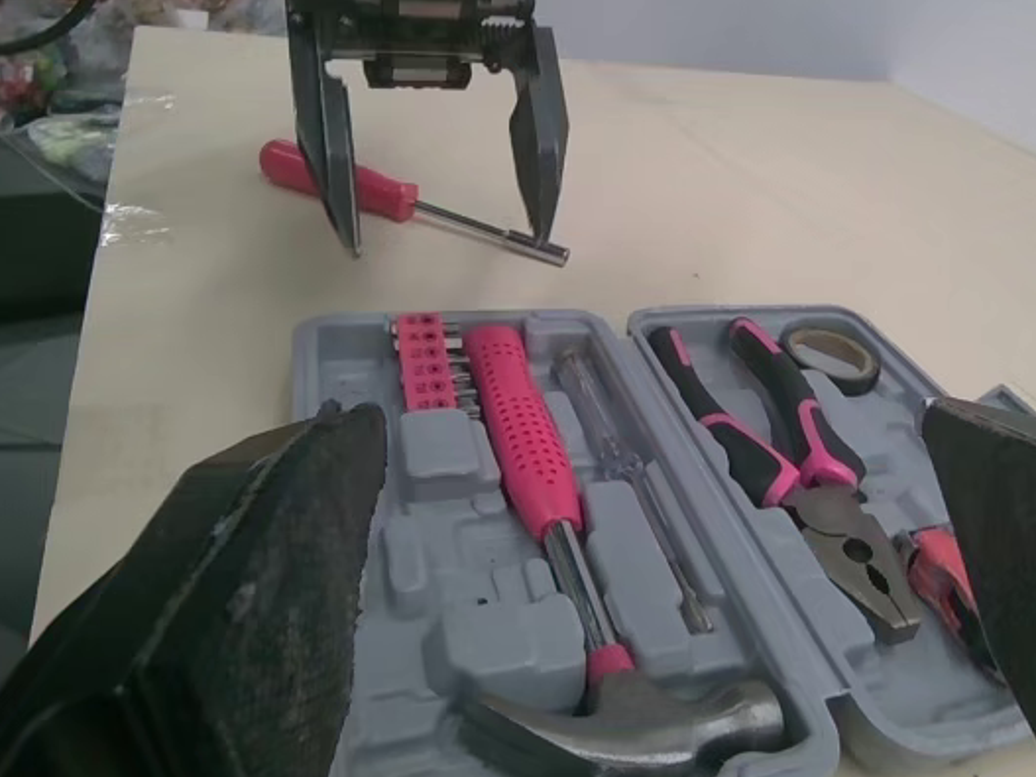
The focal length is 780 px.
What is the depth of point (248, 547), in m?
0.062
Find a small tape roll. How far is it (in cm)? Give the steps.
Pixel: (824, 351)
Edge pixels: (792, 327), (874, 382)
Size in pixels = sqrt((874 - 792)**2 + (382 - 327)**2) = 99 px
Real size ~ 4.3 cm
Distance = focal length * real size / size in pixels = 780 * 4.3 / 99 = 33.9 cm
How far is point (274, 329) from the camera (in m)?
0.302
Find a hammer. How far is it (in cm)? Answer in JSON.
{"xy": [639, 740], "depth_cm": 17.1}
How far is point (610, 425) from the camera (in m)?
0.271
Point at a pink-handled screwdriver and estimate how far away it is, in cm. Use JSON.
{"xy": [382, 195], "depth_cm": 39.8}
